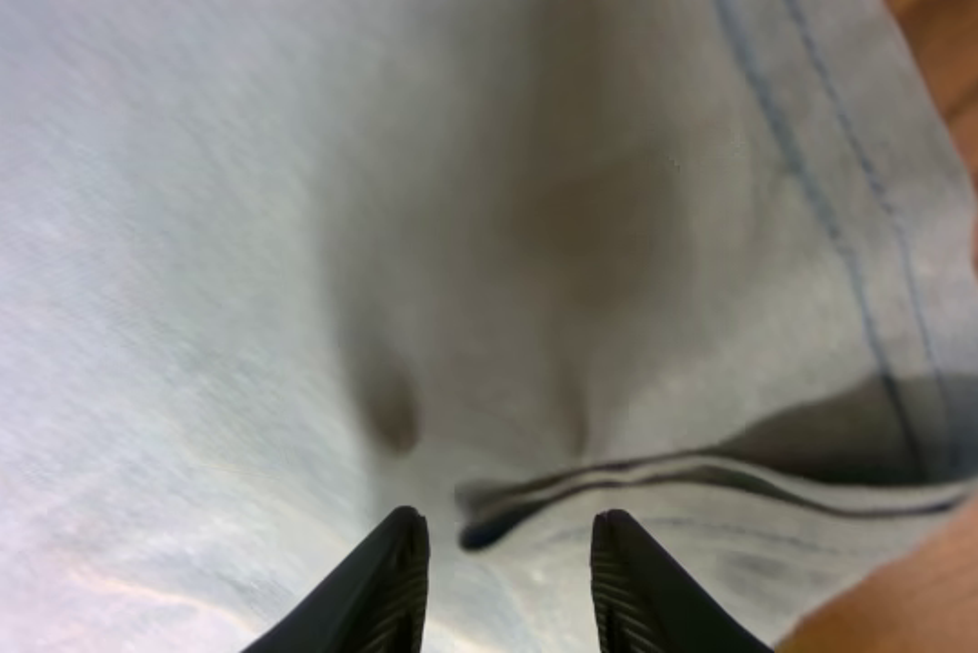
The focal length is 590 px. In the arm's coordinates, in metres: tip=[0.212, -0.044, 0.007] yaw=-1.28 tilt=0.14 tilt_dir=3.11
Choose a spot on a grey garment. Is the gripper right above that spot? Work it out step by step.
Grey garment: pixel (389, 251)
Spot straight below the gripper: (511, 461)
Gap right in the picture ≈ -0.019 m
Gap up in the picture ≈ 0.042 m
Picture right, in the arm's axes = (cos(yaw), sin(yaw)) = (cos(-1.28), sin(-1.28)) = (0.287, -0.958)
Picture up, in the arm's axes = (-sin(yaw), cos(yaw)) = (0.958, 0.287)
Move = gap right × picture right + gap up × picture up = -0.019 × (0.287, -0.958) + 0.042 × (0.958, 0.287) = (0.035, 0.030) m
Target = tip + move = (0.212, -0.044) + (0.035, 0.030) = (0.247, -0.014) m
Length of the move = √(0.035² + 0.030²) = 0.046 m
Lined up (within 0.02 m)? 0.046 ≥ 0.02, so no
